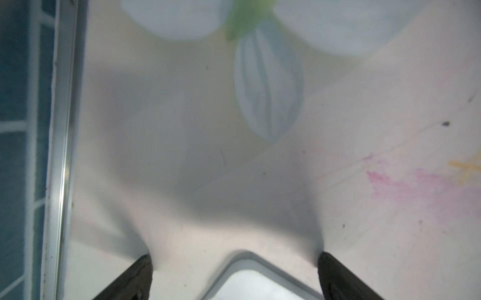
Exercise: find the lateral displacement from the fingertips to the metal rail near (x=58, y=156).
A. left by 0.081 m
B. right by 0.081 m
A. left by 0.081 m
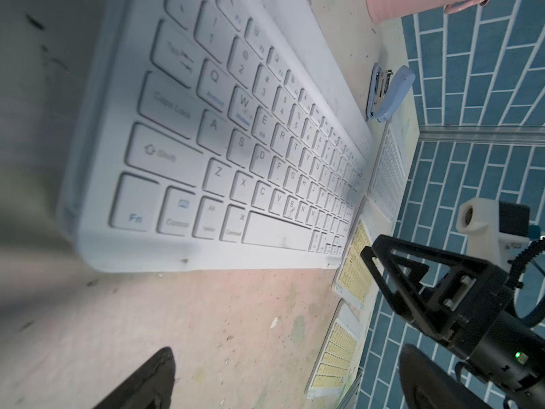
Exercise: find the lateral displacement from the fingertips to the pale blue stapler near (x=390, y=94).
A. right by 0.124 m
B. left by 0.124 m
A. right by 0.124 m
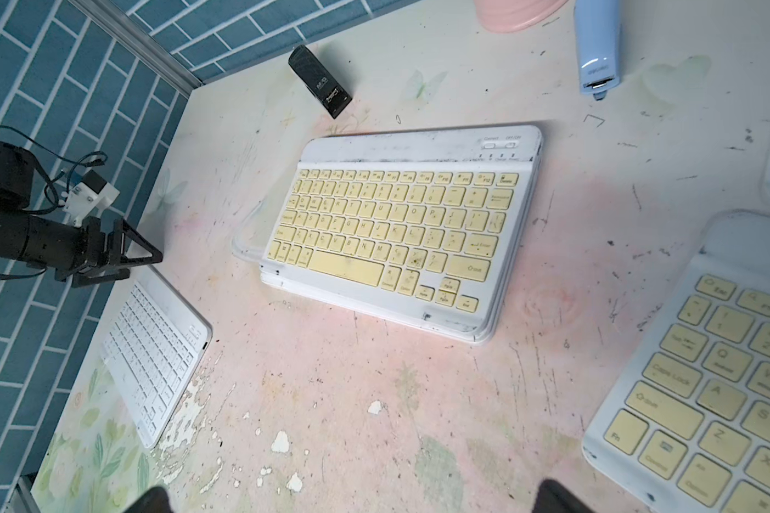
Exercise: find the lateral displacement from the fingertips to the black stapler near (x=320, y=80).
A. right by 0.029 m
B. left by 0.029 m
B. left by 0.029 m
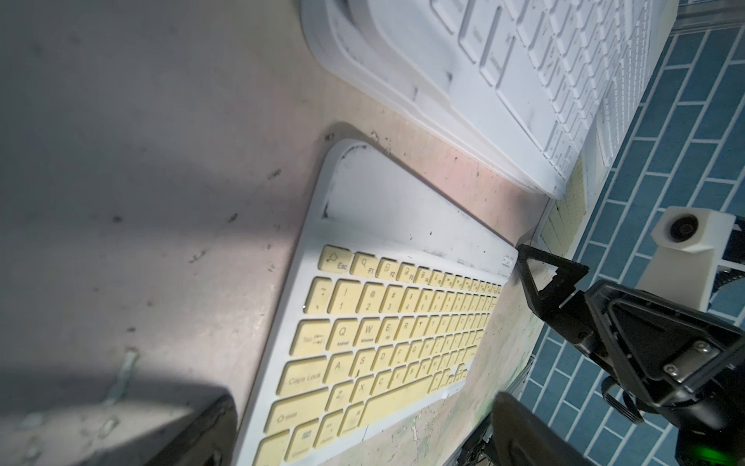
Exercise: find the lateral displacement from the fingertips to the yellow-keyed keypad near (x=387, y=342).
right by 0.013 m
